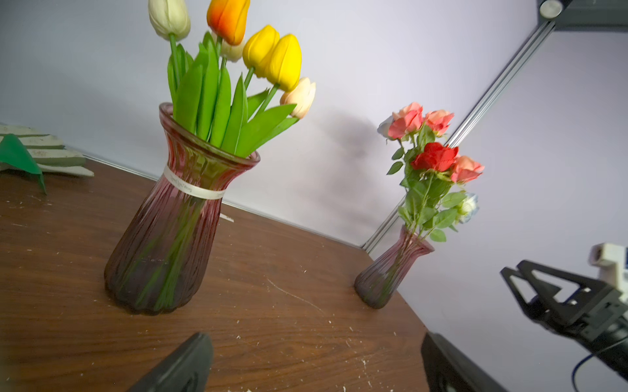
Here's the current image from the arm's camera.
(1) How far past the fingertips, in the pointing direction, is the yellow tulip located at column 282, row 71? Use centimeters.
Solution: ~18.4 centimeters
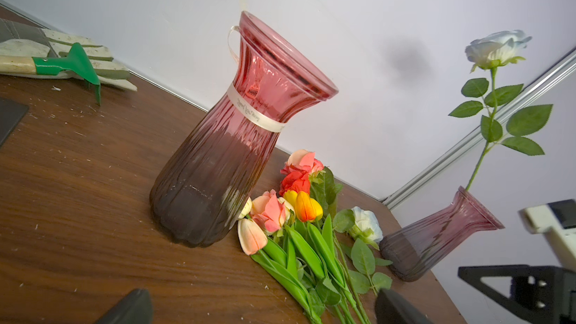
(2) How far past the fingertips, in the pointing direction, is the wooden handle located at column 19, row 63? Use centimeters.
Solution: ~22.6 centimeters
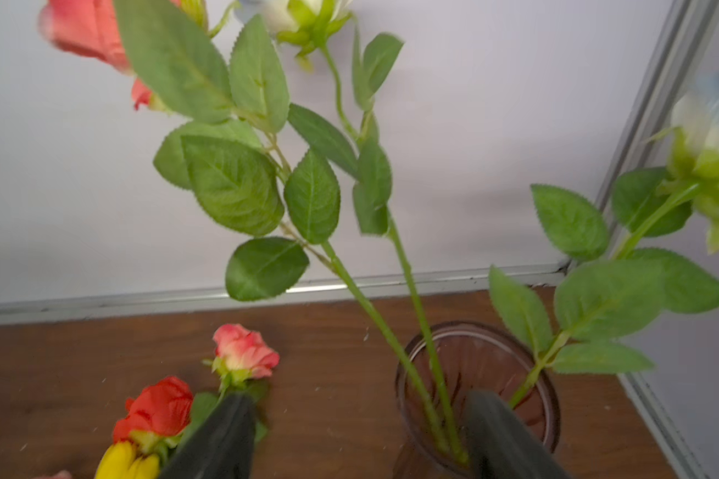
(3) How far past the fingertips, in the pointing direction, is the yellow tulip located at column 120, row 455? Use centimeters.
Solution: ~17.4 centimeters
